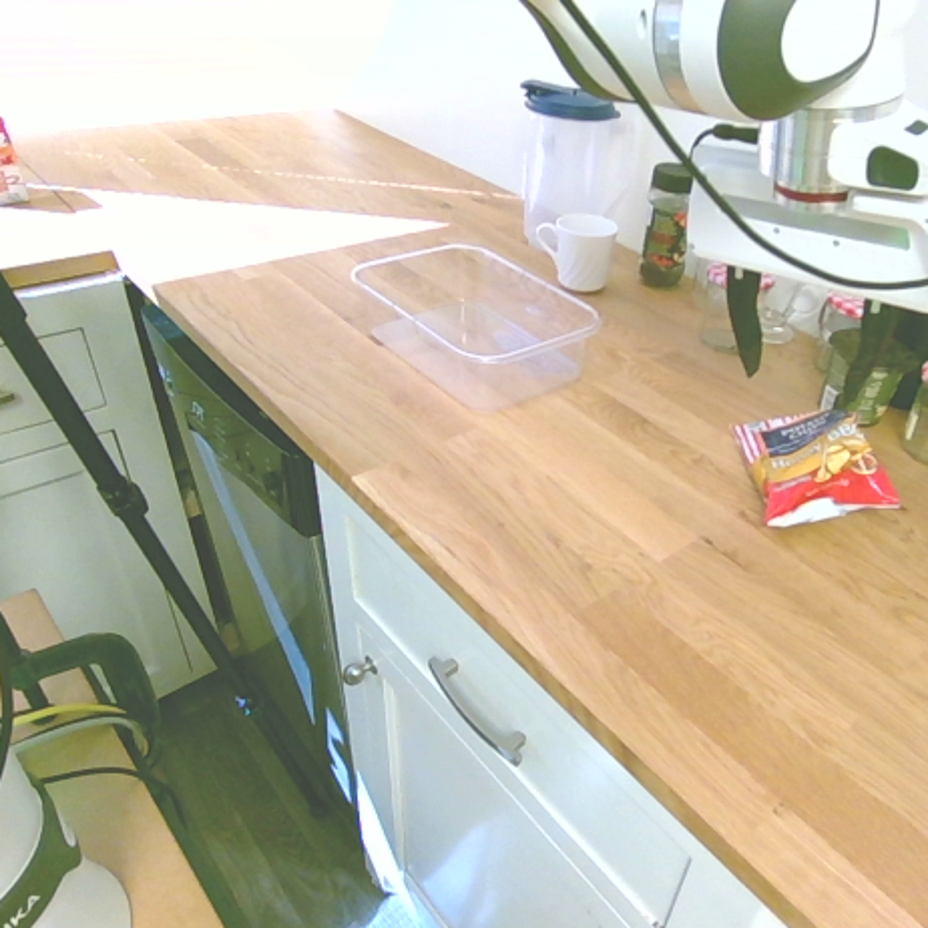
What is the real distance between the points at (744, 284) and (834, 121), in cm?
15.0
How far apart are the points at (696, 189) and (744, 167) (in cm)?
4.4
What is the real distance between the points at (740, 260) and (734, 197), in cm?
4.5
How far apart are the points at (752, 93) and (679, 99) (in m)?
0.050
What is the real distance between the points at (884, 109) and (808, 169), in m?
0.052
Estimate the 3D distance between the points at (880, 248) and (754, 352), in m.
0.148
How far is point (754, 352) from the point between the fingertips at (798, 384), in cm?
4.4
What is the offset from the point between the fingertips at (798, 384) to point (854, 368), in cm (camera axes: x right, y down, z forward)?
2.6, -0.5, -5.5
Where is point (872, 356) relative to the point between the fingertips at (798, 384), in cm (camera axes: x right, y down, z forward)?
3.9, -1.4, -5.5
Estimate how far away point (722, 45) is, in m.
0.381
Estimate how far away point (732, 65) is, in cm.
38.6
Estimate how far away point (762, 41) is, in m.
0.378
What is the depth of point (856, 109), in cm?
45.8
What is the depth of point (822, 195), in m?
0.504
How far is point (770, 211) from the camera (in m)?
0.547
